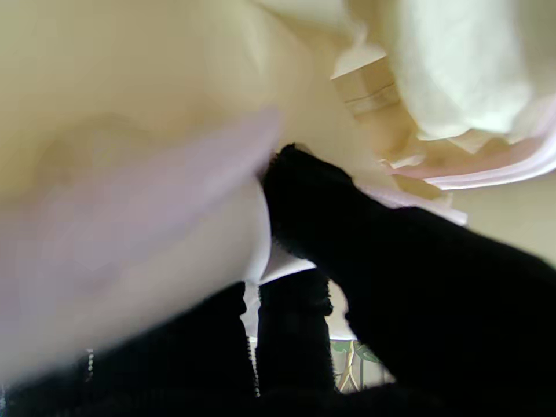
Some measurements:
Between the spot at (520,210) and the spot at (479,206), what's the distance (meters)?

Going straight from the spot at (520,210) to the spot at (479,206) covers 0.048 m.

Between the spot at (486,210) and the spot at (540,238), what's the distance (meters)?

Going straight from the spot at (486,210) to the spot at (540,238) covers 0.072 m.

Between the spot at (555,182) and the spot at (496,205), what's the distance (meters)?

Going straight from the spot at (555,182) to the spot at (496,205) covers 0.074 m.

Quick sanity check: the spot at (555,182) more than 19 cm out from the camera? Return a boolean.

True

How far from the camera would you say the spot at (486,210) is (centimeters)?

From the viewpoint of this photo, the spot at (486,210) is 45.4 cm away.

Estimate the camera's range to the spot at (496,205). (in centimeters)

The spot at (496,205) lies at roughly 45.4 cm from the camera.

